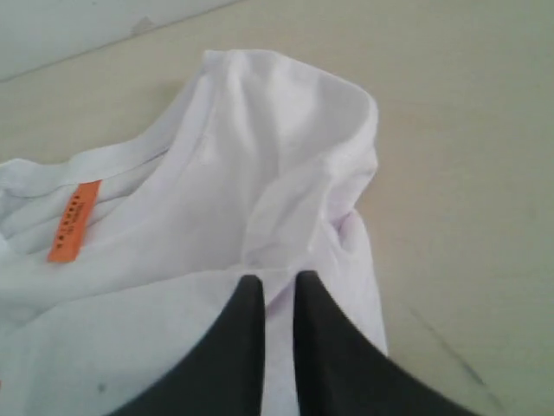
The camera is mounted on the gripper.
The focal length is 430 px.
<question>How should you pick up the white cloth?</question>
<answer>Pinch a raised fold gently and lift slowly so the fabric doesn't slip or snag.</answer>
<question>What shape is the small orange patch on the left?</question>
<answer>A narrow rectangle</answer>
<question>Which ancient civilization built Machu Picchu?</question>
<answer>The Inca</answer>
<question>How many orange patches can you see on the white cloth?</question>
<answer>There is one orange patch on the white cloth.</answer>
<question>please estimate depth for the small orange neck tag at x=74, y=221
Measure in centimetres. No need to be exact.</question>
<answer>22 centimetres</answer>
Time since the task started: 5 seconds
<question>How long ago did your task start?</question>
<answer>5 seconds ago</answer>
